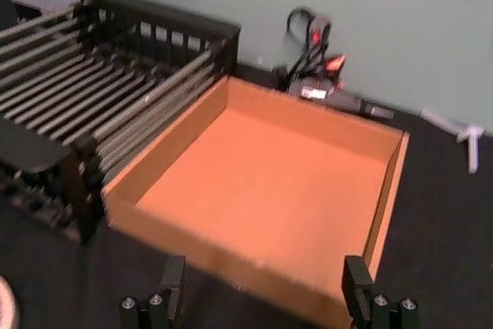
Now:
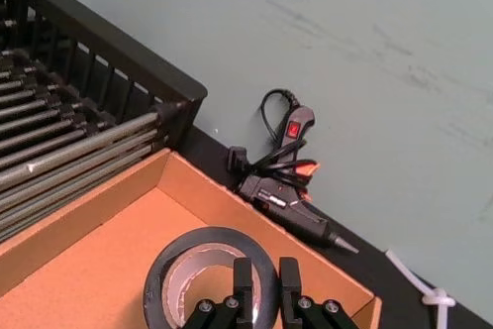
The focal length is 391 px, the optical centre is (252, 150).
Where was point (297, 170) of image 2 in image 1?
[328, 66]
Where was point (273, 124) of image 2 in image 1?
[301, 37]
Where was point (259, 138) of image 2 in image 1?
[294, 53]
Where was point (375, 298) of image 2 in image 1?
[402, 138]
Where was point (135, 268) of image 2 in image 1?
[227, 157]
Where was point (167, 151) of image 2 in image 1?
[226, 77]
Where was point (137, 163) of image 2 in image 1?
[208, 88]
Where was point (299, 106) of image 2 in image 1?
[316, 15]
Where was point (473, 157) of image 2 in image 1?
[466, 8]
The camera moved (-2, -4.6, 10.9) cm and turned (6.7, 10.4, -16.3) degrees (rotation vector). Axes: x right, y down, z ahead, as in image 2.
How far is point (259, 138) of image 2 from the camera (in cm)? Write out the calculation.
Match in image 1: (294, 53)
Lens distortion: small
With the camera's turn undone = (294, 53) rotated by (-6.7, -10.4, 16.3) degrees = (242, 106)
Shift in y = 106 - 138 = -32 px
Pixels from centre = 106 - 150 = -44 px
Depth = (focal length * move down - pixels from centre * move ahead) / shift = (391 * (-4.6) - (-44) * 10.9) / (-32) = (-1798.6 - (-479.6)) / (-32) = -1319 / (-32) = 41.2 cm
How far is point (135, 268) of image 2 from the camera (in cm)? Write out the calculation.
Match in image 1: (227, 157)
Lens distortion: small
With the camera's turn undone = (227, 157) rotated by (-6.7, -10.4, 16.3) degrees = (147, 185)
Shift in y = 185 - 268 = -83 px
Pixels from centre = 185 - 150 = 35 px
Depth = (focal length * move down - pixels from centre * move ahead) / shift = (391 * (-4.6) - 35 * 10.9) / (-83) = (-1798.6 - 381.5) / (-83) = -2180.1 / (-83) = 26.3 cm
